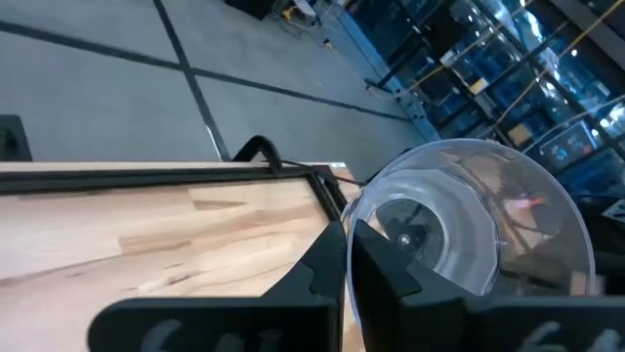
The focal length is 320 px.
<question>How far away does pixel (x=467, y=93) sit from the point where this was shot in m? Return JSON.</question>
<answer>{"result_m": 3.91}</answer>
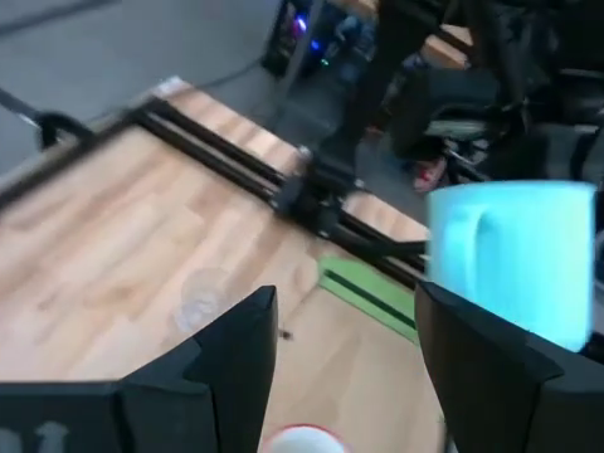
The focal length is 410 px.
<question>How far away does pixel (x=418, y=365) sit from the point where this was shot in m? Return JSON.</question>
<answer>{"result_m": 0.49}</answer>
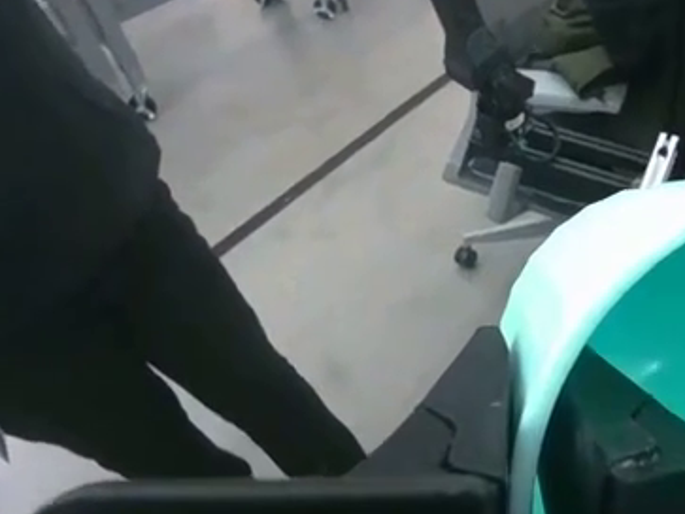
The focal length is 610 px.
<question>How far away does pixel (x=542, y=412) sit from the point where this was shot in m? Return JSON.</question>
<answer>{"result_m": 0.07}</answer>
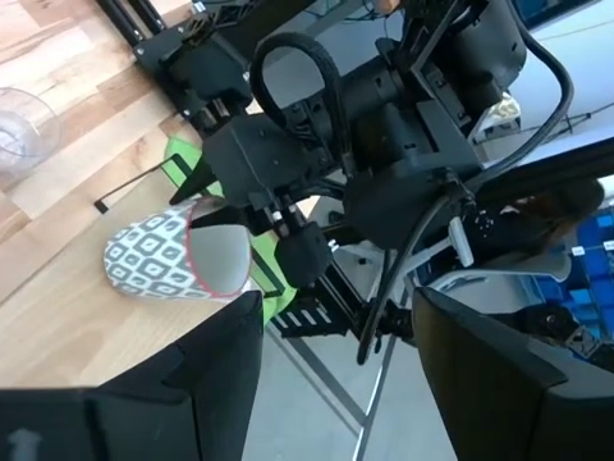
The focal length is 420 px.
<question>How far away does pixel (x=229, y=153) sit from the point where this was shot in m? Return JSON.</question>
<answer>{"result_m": 0.26}</answer>
